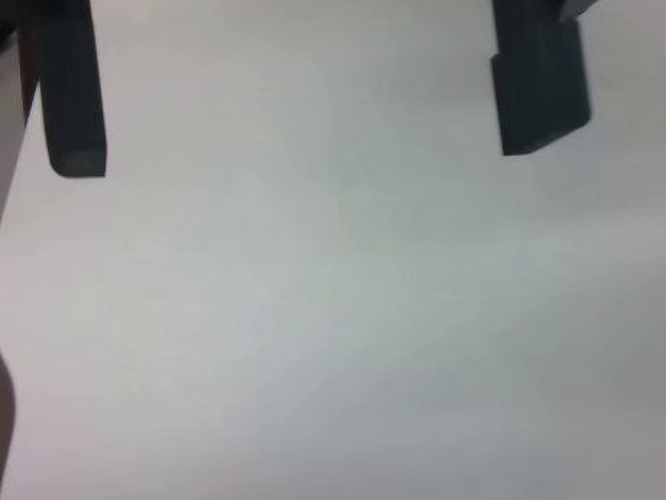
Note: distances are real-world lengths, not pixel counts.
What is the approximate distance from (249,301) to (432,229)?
0.069m

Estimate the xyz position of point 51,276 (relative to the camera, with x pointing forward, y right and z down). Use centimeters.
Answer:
(32.8, -10.3, 1.0)

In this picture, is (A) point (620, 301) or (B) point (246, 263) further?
(B) point (246, 263)

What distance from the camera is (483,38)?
14.30 inches

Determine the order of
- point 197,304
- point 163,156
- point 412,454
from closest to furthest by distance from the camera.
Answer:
point 412,454
point 197,304
point 163,156

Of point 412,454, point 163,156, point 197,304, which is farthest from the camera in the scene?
point 163,156

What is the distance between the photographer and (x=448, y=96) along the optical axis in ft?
1.136

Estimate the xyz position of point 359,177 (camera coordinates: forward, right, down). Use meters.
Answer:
(0.329, 0.010, -0.027)

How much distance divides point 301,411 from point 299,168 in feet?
0.344

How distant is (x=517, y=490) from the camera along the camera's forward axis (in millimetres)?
242

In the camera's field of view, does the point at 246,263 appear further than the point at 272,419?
Yes

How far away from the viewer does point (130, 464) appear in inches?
10.72

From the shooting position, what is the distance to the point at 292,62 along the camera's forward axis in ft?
1.236

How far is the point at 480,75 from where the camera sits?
35.0cm

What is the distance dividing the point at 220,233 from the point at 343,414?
3.60 inches

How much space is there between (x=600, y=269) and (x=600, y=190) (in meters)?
0.034

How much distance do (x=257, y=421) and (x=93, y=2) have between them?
0.819 feet

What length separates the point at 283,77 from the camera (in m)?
0.372

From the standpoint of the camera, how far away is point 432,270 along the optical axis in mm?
295

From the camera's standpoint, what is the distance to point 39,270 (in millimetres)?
331

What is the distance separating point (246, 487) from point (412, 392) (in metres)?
0.057

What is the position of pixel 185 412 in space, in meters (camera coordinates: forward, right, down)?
(0.280, -0.047, 0.052)

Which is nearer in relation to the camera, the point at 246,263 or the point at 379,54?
the point at 246,263
